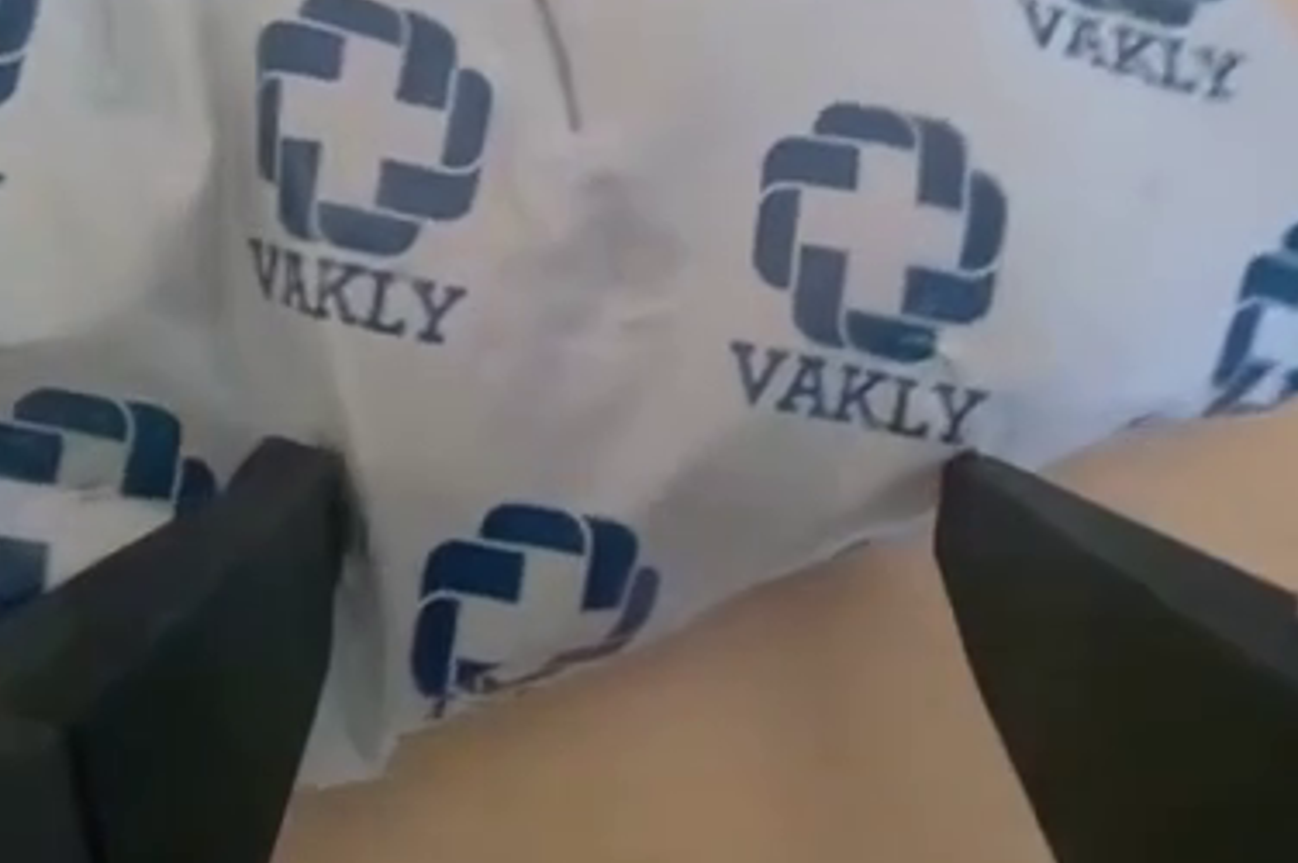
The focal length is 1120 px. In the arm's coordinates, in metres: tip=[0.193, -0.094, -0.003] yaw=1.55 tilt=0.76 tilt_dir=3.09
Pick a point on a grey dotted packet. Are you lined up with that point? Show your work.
Grey dotted packet: pixel (436, 177)
Going straight down, the gripper lands at: (641, 541)
Offset right in the image ≈ -0.020 m
Offset up in the image ≈ 0.031 m
Image right, in the arm's axes = (cos(yaw), sin(yaw)) = (cos(1.55), sin(1.55)) = (0.021, 1.000)
Image up, in the arm's axes = (-sin(yaw), cos(yaw)) = (-1.000, 0.021)
Move = offset right × image right + offset up × image up = -0.020 × (0.021, 1.000) + 0.031 × (-1.000, 0.021) = (-0.031, -0.019) m
Goal = tip + move = (0.193, -0.094) + (-0.031, -0.019) = (0.162, -0.113) m
Length of the move = √((-0.031)² + (-0.019)²) = 0.036 m
Lined up (within 0.02 m)? 0.036 ≥ 0.02, so no
